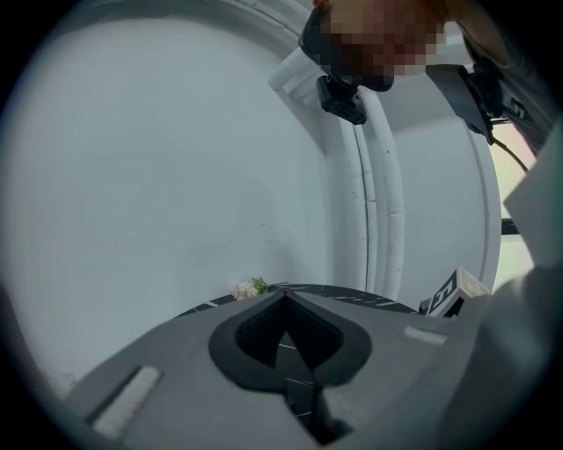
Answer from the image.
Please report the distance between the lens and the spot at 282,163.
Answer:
approximately 70.0 centimeters
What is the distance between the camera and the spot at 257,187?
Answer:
approximately 59.8 centimeters
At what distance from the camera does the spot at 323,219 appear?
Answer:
approximately 92.3 centimeters
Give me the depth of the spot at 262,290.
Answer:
approximately 46.2 centimeters
